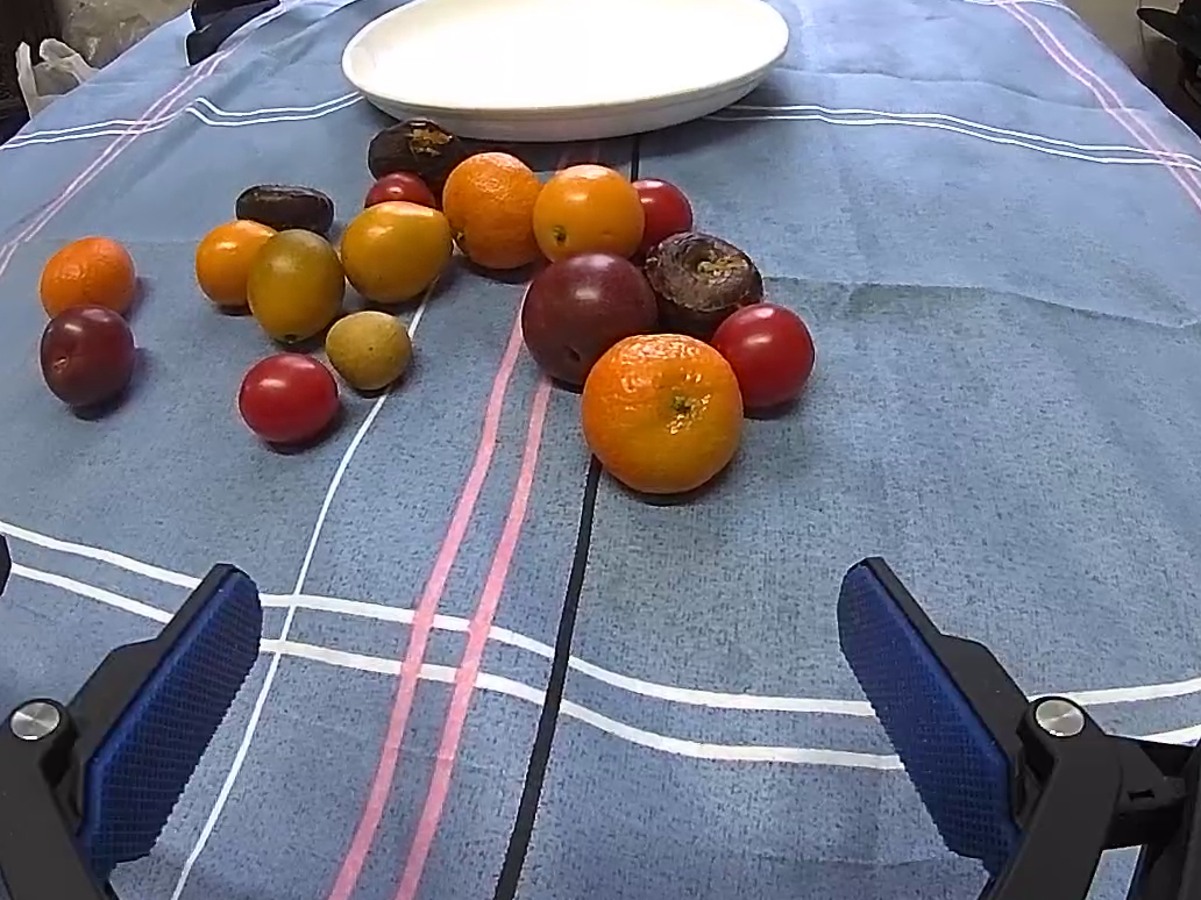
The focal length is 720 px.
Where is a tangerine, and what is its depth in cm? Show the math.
Position in the image: (662, 406)
Edge pixels: (582, 413), (743, 413)
Size in the image = 743 − 582 = 161 px
Actual size ≈ 4.2 cm
Depth = focal length × actual size ÷ size in the image = 720 × 4.2 ÷ 161 = 18.8 cm
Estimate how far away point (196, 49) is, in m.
0.53
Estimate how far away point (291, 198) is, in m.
0.28
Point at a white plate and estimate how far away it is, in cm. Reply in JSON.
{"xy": [565, 55], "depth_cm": 41.2}
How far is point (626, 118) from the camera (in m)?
0.30
